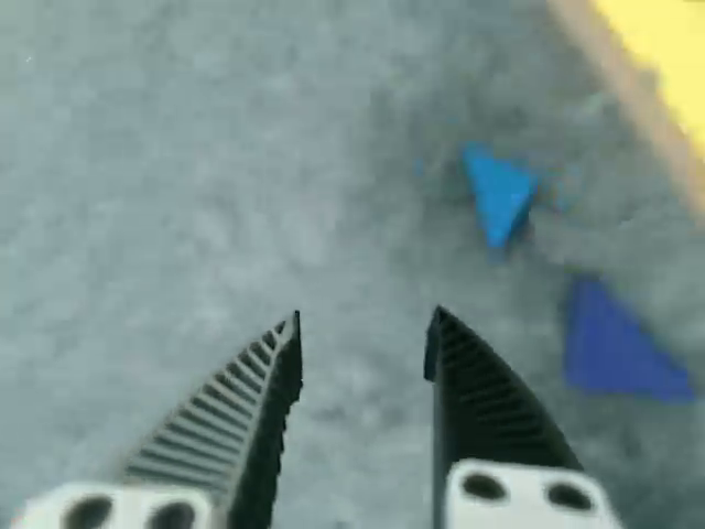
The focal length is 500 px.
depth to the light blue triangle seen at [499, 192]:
207 millimetres.
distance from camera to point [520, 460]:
82 millimetres.
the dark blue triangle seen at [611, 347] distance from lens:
197 millimetres.
